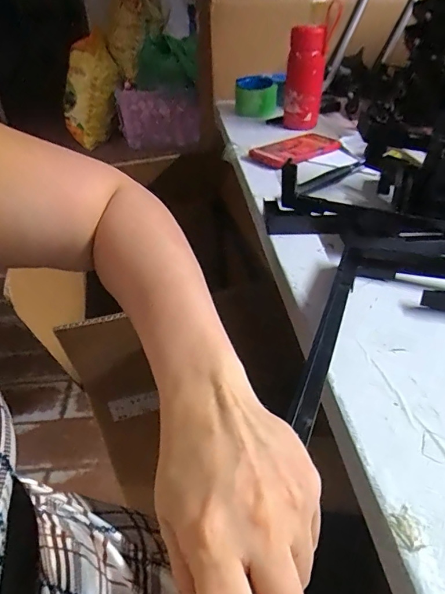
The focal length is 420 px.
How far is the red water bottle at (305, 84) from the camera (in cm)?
85.5
